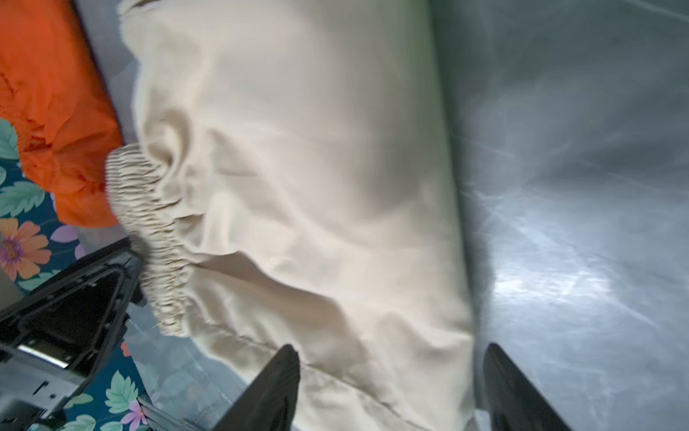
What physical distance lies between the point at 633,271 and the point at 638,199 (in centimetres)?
3.1

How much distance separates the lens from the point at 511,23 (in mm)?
109

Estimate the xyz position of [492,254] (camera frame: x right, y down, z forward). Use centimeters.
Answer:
(7.9, 1.9, 14.7)

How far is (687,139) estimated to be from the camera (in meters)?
0.087

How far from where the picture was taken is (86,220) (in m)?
0.487

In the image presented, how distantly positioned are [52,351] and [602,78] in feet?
1.102

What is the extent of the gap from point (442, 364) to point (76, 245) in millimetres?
775

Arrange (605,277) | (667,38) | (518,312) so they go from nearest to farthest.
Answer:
(667,38)
(605,277)
(518,312)

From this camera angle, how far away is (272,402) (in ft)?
0.268

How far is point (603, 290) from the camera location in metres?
0.121

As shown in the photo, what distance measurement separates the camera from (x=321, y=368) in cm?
19.8

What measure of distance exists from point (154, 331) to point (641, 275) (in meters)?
0.601

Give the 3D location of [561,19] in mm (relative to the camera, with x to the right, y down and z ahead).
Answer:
(86, -73, 98)

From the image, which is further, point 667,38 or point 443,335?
point 443,335

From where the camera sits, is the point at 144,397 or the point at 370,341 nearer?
the point at 370,341

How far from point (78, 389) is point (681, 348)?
34.2 centimetres

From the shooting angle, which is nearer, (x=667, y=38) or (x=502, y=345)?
(x=667, y=38)

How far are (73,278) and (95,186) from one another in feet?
0.662

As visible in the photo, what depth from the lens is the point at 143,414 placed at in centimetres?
72.8

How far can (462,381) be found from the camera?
151mm

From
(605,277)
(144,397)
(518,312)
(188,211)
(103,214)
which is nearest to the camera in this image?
(605,277)

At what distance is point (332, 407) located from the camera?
19.5cm

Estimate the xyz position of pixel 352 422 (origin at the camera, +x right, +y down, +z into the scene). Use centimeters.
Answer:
(0.6, 11.8, 19.0)
